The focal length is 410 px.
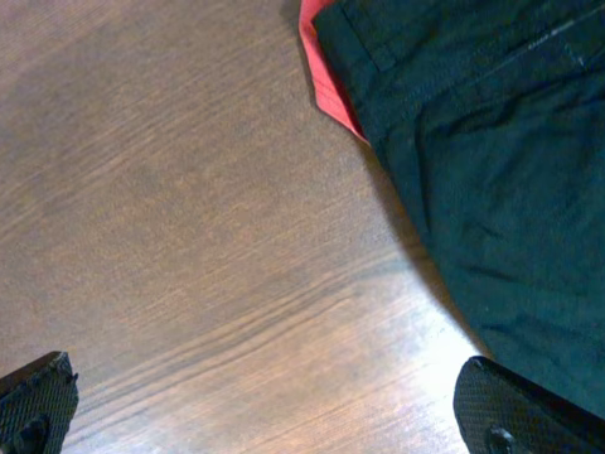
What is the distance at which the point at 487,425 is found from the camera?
0.09 meters

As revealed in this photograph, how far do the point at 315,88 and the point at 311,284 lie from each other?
0.481ft

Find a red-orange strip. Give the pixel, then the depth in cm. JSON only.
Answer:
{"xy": [325, 76], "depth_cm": 29.6}

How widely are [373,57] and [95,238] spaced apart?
244mm

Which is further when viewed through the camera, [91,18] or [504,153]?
[91,18]

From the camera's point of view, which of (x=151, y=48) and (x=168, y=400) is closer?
(x=151, y=48)

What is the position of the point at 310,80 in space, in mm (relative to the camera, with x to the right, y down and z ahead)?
(5, -109, 305)

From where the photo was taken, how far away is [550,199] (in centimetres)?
27.7

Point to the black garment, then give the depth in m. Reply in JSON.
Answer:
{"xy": [521, 165], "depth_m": 0.275}

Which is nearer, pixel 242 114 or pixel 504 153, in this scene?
pixel 504 153

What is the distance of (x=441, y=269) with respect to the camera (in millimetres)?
292

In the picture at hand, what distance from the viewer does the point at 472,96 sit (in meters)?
0.27

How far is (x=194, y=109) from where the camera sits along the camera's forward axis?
30.3 cm

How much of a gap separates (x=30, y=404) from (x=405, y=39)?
0.28m

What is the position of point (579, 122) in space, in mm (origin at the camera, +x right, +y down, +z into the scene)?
(170, -64, 267)

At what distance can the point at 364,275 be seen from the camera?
0.32m

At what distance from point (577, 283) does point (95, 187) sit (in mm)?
352

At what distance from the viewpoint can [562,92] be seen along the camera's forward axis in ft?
0.88

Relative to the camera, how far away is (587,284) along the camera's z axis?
289 millimetres
